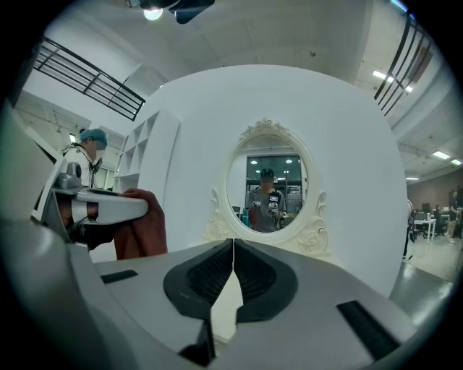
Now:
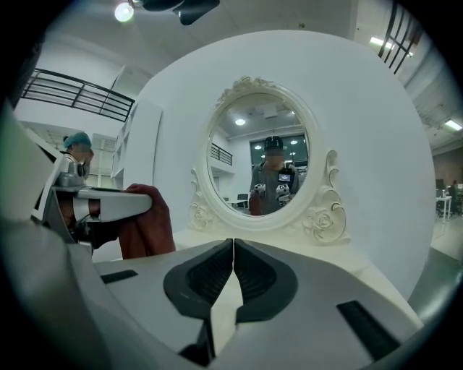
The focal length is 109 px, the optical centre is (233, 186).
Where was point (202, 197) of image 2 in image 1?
[221, 214]
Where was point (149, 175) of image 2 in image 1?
[162, 184]
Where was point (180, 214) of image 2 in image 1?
[193, 226]
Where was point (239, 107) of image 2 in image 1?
[258, 143]
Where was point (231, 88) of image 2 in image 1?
[254, 126]
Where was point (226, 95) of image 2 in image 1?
[249, 132]
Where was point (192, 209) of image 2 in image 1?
[208, 223]
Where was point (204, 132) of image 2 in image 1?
[227, 160]
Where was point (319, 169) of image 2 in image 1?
[312, 204]
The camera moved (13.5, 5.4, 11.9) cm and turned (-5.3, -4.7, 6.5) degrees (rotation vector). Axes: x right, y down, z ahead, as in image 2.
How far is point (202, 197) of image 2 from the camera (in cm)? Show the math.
Same point in image 1: (221, 214)
Lens distortion: small
Corrected for the turn = (221, 214) rotated by (5.3, 4.7, -6.5) degrees = (233, 204)
Parallax in x = 233 - 202 = 31 px
Pixels from centre = 233 - 233 = 0 px
Depth = (focal length × move right - pixels from centre × move ahead) / parallax = (109 × 13.5 - 0 × 11.9) / 31 = (1471.5 - 0) / 31 = 1471.5 / 31 = 47.5 cm
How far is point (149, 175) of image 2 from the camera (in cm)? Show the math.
Same point in image 1: (162, 184)
Lens distortion: too large to triangulate
Estimated depth ≈ 71.5 cm
